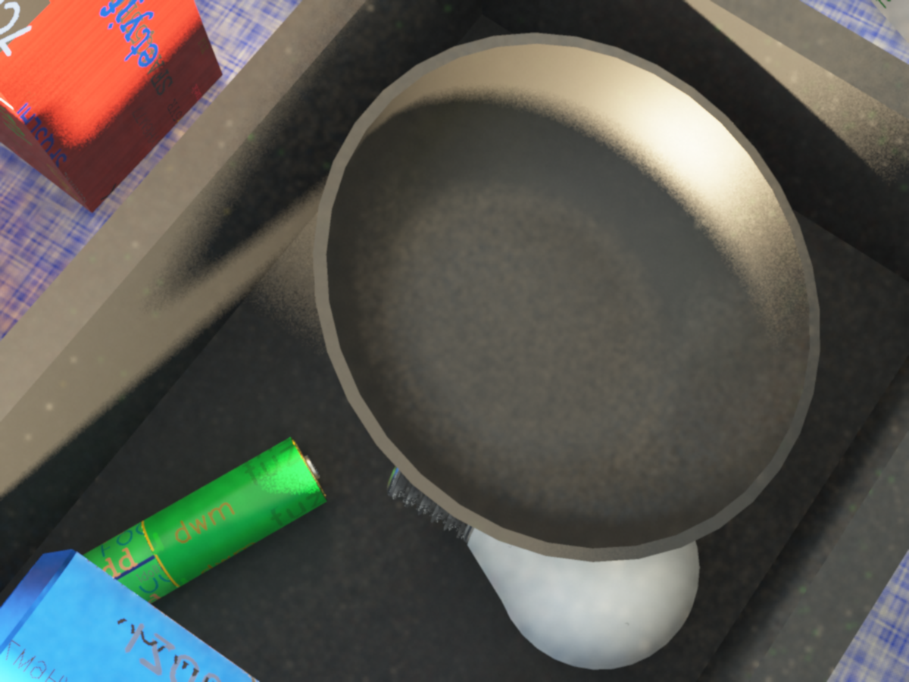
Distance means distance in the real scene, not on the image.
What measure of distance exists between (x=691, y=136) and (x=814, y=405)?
94 mm

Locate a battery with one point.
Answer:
[212, 523]

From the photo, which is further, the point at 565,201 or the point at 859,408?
the point at 859,408

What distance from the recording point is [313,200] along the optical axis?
0.36 meters

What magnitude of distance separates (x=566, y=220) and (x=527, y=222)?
1.1cm

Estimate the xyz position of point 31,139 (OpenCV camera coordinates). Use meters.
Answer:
(-0.119, -0.057, 0.334)

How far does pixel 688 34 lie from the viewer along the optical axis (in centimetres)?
32.9

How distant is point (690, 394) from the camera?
311 mm

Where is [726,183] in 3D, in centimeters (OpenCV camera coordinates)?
(7.2, -4.2, 31.3)

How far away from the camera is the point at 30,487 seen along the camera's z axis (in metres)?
0.31

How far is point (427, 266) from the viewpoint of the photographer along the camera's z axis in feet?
0.99

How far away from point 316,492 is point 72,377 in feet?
0.24

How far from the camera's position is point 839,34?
0.31 m

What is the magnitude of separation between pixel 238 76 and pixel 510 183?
76mm

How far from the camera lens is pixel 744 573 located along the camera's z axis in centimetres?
33.6

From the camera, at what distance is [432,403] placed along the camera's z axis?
11.50 inches

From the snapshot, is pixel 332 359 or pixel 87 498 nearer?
pixel 332 359

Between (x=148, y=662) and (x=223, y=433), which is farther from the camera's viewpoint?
(x=223, y=433)
